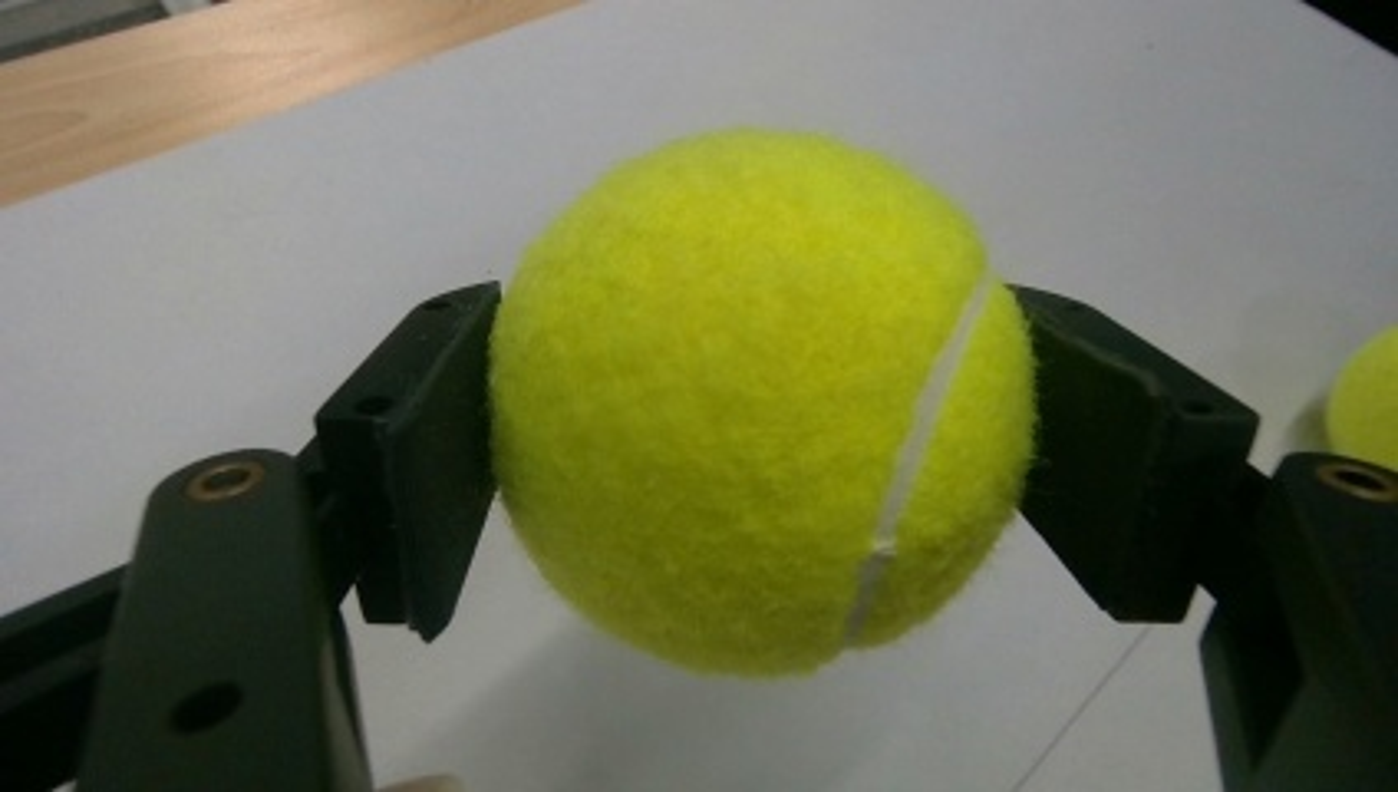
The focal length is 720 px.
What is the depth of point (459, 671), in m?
0.164
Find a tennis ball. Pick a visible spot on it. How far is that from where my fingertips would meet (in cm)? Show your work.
Where the fingertips would meet: at (729, 365), depth ≈ 10.8 cm
Tennis ball: at (763, 371), depth ≈ 7.3 cm
Ahead = object depth − fingertip depth = 7.3 − 10.8 = -3.5 cm
Right of the fingertips ≈ 0.2 cm
Down from the fingertips ≈ 0.2 cm
Straight-line distance = √(ahead² + right² + down²) = √((-3.5)² + 0.2² + 0.2²) = 3.5 cm
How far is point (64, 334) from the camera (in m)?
0.191
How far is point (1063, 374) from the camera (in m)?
0.090
